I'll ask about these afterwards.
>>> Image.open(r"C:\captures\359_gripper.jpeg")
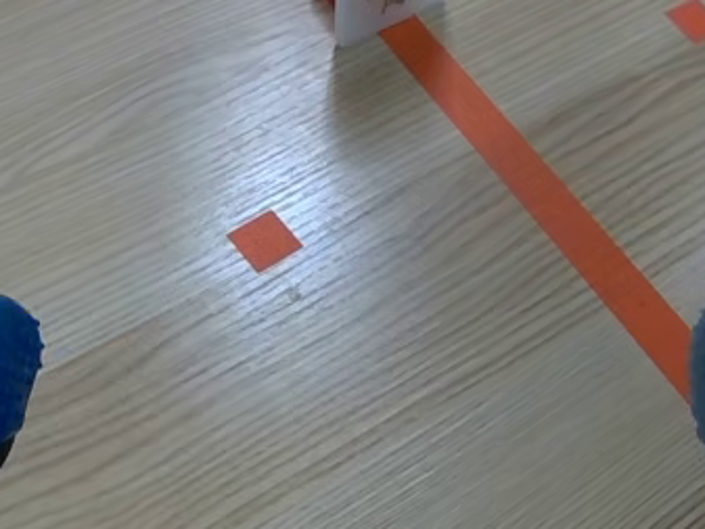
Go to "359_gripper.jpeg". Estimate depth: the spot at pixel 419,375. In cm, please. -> ~27.8 cm
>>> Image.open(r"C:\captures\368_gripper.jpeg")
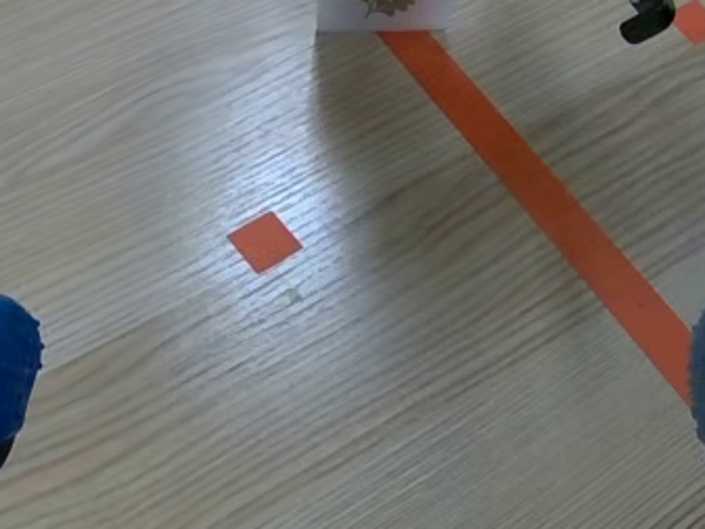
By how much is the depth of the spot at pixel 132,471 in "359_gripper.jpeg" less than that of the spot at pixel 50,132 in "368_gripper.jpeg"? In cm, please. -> 5.1 cm
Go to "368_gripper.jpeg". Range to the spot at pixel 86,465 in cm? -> ~25.7 cm
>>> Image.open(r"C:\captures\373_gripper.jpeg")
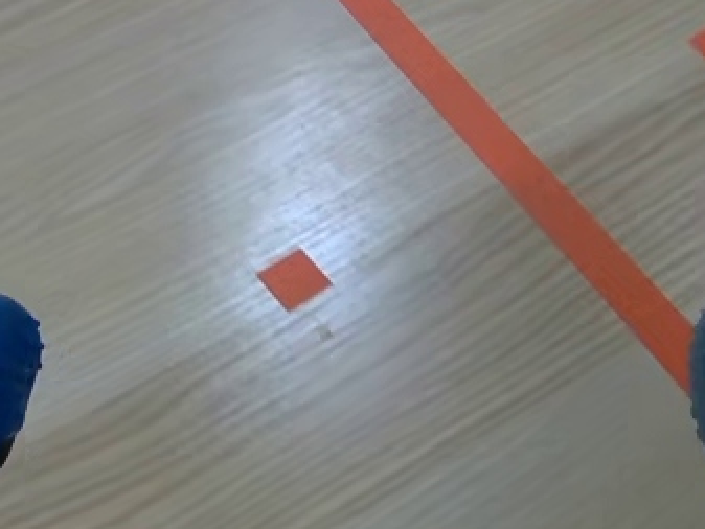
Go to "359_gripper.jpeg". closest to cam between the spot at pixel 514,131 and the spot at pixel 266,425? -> the spot at pixel 266,425
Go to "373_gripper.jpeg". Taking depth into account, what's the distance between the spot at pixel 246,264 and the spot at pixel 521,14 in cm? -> ~16.4 cm
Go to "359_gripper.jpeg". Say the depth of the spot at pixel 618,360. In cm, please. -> ~28.6 cm
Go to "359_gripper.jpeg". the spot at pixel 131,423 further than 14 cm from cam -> yes
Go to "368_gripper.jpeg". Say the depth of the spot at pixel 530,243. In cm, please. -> ~30.3 cm
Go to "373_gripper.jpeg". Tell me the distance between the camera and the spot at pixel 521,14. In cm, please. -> ~35.7 cm
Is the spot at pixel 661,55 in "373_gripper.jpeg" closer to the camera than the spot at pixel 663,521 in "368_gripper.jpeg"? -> no
